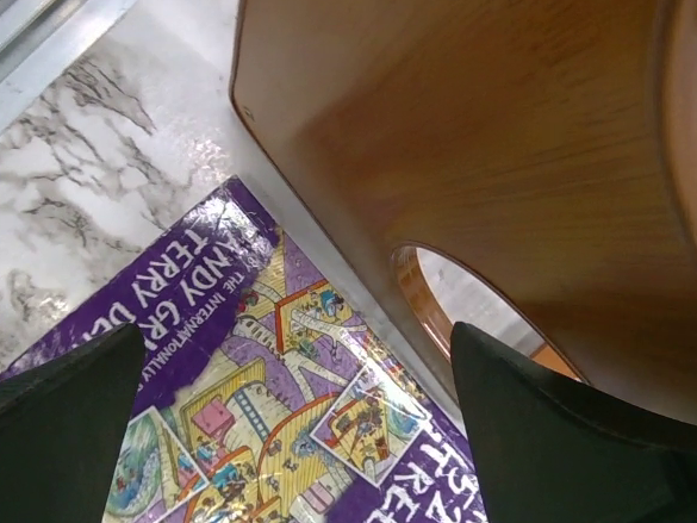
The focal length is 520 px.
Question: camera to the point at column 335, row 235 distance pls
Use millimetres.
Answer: 216mm

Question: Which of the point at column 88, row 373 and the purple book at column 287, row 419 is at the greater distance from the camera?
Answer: the purple book at column 287, row 419

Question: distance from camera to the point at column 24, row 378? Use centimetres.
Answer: 9.6cm

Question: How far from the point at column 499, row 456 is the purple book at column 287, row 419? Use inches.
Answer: 4.4in

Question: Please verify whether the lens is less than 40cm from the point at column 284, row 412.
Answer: yep

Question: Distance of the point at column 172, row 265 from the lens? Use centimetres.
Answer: 19.3cm

